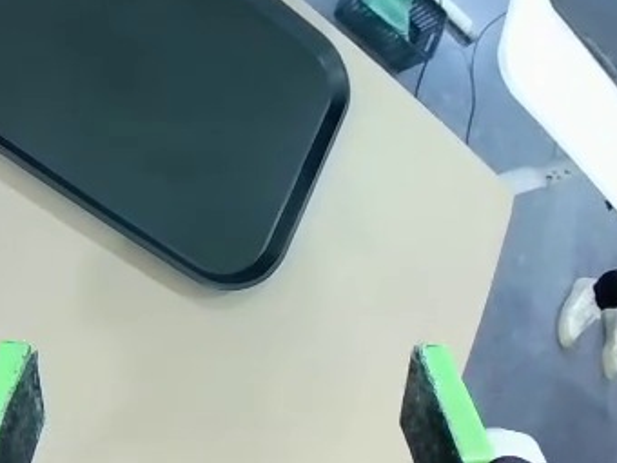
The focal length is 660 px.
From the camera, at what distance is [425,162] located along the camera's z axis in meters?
0.67

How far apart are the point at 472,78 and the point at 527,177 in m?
1.15

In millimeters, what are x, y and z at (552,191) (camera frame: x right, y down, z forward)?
(898, -130, 2292)

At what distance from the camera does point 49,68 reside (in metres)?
0.46

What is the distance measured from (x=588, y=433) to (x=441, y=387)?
8.003 ft

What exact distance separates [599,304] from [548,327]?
0.25 m

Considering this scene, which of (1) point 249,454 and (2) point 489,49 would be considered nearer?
(1) point 249,454

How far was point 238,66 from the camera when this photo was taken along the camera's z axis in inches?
21.71

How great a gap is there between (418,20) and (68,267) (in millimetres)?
1723

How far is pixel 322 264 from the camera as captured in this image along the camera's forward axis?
57.1 cm

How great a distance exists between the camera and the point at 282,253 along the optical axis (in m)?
0.53

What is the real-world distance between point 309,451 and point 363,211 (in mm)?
221

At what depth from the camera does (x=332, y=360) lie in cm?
56.2

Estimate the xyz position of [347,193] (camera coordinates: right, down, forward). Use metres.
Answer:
(0.036, -0.034, 0.599)

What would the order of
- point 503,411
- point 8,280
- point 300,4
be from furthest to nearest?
1. point 503,411
2. point 300,4
3. point 8,280

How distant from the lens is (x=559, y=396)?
83.82 inches

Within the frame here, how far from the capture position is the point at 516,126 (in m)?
2.27

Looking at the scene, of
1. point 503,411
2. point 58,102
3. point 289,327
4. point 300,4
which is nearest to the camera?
point 58,102

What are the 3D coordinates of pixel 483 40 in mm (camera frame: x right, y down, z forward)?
(647, -673, 2250)

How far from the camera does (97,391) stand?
443 mm

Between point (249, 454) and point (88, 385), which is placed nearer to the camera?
point (88, 385)

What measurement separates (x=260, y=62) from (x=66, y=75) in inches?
7.01

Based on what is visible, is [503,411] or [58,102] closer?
[58,102]
